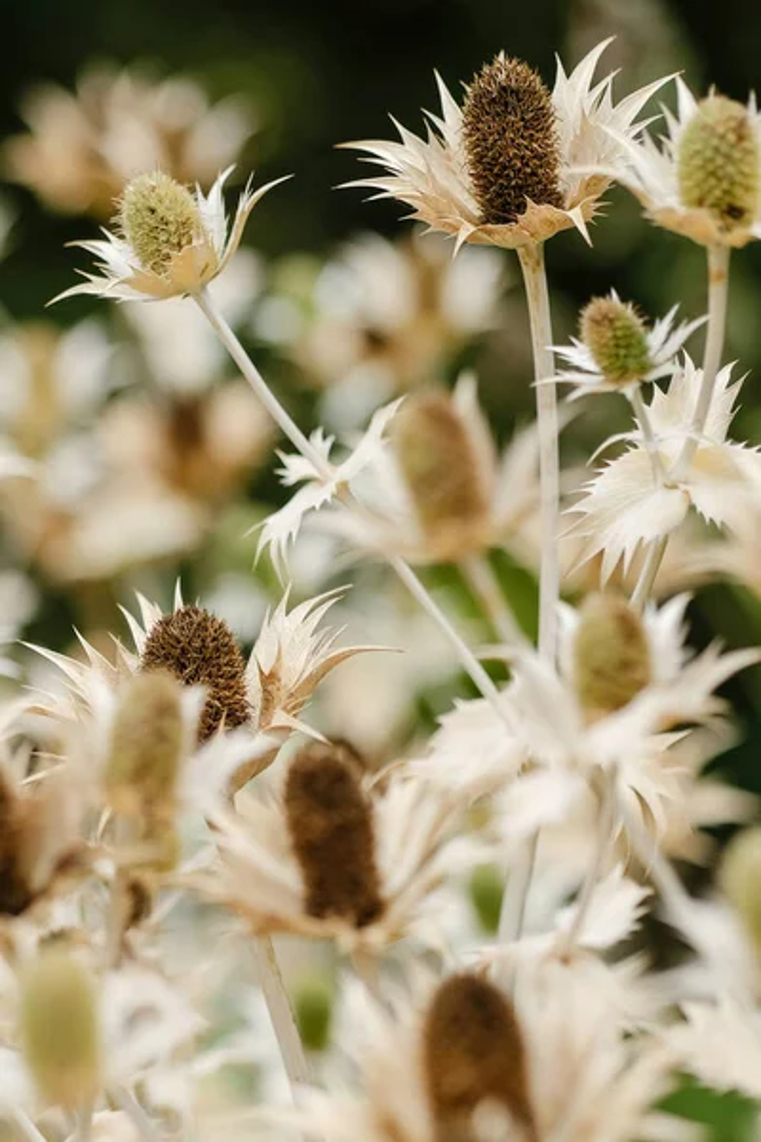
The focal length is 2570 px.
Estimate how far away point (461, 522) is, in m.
0.440
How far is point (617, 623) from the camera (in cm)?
43.1
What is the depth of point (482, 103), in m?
0.571
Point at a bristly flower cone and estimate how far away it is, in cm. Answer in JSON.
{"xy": [331, 836], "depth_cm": 45.8}
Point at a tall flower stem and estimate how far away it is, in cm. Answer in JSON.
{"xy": [550, 541], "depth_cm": 51.2}
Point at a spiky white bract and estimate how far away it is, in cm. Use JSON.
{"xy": [449, 174], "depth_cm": 56.9}
